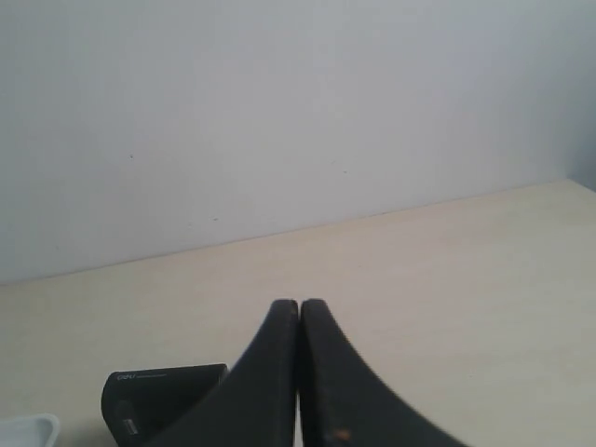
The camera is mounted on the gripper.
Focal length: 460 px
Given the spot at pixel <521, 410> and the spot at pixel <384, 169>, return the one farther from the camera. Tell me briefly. the spot at pixel <384, 169>
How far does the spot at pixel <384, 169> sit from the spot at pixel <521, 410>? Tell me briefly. My estimate is 14.9 inches.
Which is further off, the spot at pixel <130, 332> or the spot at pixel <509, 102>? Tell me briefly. I think the spot at pixel <509, 102>.
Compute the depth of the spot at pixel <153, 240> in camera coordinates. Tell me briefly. Close to 26.6 inches.
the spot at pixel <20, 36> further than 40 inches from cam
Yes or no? no
